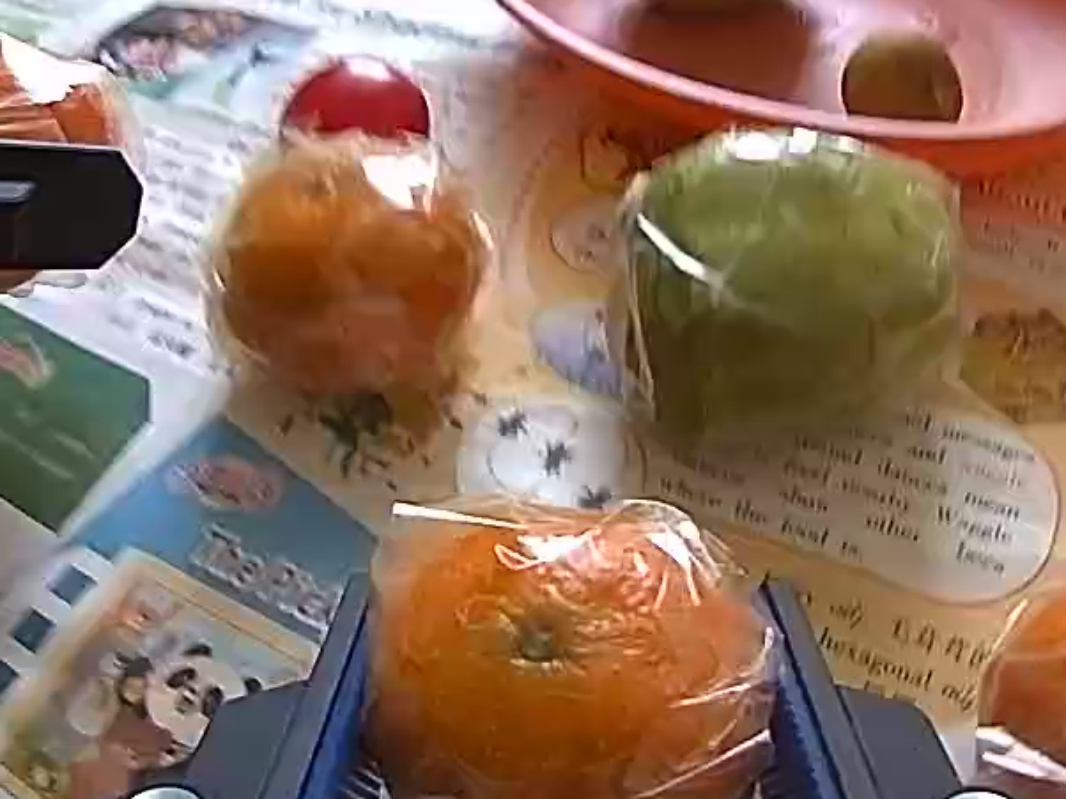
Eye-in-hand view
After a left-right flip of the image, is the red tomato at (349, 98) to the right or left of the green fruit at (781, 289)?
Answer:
Right
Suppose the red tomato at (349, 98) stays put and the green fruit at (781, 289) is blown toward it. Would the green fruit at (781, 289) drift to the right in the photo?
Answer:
No
